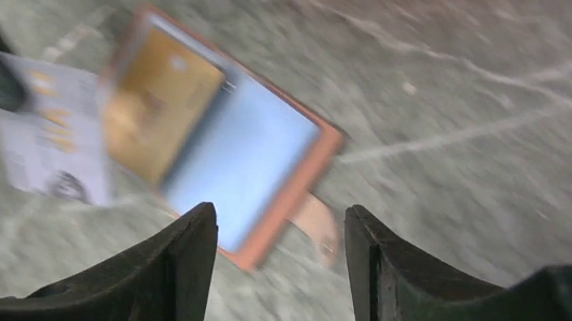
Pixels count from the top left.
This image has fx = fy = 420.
[request] Is the gold card located at (167,87) too wide to be grasped by fingers that can open only to 2 centimeters? True or false?
[reply] true
[request] The thin card located at (54,151) remains still. In the picture, must the gold card located at (167,87) travel down or up to get to it?
[reply] down
[request] Which way must the gold card located at (167,87) move to reach the thin card located at (54,151), left or right?
[reply] left
